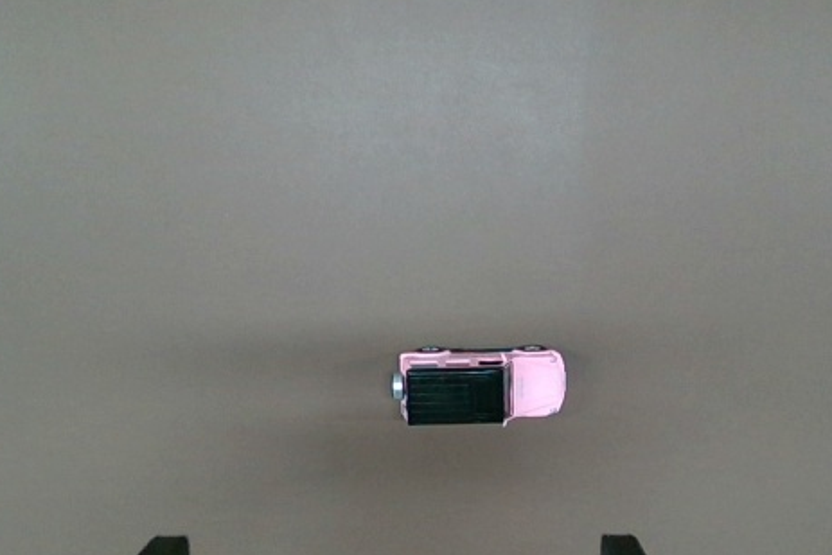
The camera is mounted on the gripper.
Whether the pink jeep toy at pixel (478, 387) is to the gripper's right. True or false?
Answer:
True
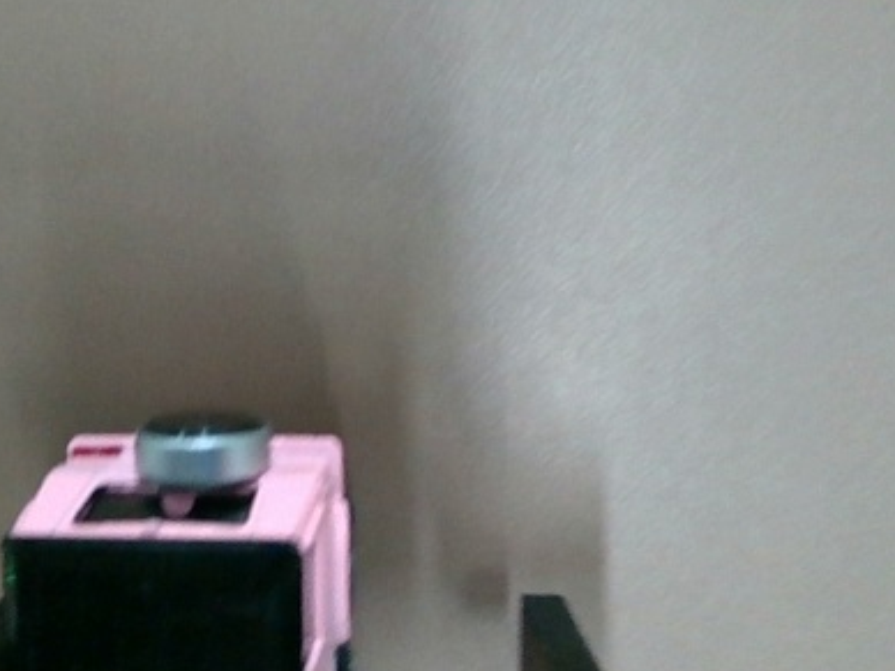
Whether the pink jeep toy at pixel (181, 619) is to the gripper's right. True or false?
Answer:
False
